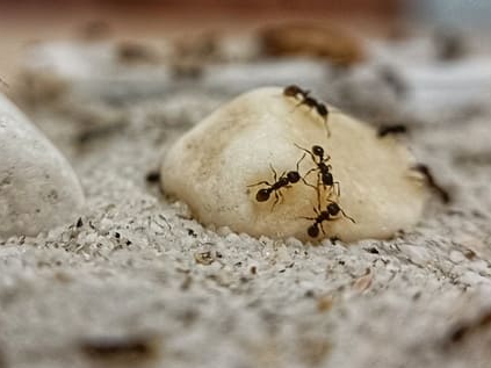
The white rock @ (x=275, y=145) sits 0.114 m from the camera.
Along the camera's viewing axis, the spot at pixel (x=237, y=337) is 0.091 m out.
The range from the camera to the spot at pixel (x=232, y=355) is 0.090 m.
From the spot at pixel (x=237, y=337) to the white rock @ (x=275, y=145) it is 0.027 m.
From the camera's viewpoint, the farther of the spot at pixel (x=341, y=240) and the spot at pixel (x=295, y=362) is the spot at pixel (x=341, y=240).
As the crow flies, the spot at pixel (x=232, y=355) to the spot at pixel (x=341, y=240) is 0.026 m.
